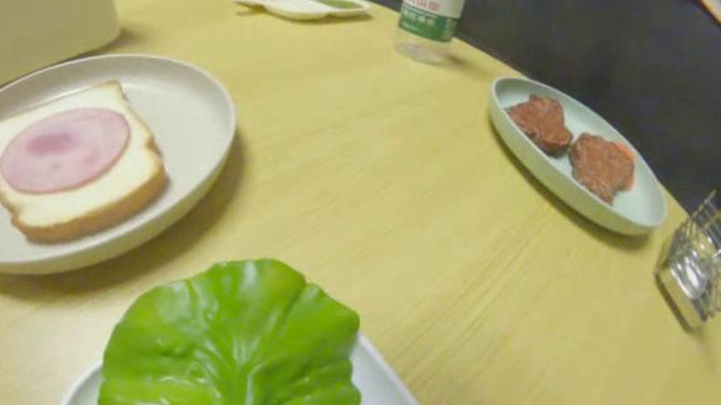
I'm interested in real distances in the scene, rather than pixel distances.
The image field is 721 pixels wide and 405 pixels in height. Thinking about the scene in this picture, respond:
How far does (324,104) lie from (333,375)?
0.866 ft

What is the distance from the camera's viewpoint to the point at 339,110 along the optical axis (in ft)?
1.127

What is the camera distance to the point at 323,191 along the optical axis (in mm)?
269

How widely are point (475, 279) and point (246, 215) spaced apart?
148mm

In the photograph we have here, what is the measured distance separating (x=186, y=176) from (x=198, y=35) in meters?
0.291

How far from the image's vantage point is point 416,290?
23.1 centimetres

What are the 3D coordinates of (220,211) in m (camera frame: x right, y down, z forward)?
(-0.082, 0.005, 0.233)

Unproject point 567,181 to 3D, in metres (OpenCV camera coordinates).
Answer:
(0.167, -0.027, 0.298)

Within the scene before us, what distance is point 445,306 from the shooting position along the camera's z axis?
8.98 inches

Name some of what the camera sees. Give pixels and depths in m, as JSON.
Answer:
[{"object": "round grey plate", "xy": [181, 111], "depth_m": 0.263}, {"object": "ham-topped bread slice", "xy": [74, 158], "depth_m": 0.190}]

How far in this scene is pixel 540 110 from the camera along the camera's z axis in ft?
1.317

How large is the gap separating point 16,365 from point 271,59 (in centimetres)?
37.5

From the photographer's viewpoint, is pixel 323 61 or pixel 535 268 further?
pixel 323 61

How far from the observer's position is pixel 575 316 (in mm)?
246

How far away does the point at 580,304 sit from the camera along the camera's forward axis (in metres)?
0.255

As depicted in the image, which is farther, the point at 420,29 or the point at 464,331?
the point at 420,29

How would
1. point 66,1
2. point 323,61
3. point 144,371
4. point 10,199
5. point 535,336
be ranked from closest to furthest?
point 144,371 → point 10,199 → point 535,336 → point 66,1 → point 323,61

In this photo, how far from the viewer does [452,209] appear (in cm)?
28.7
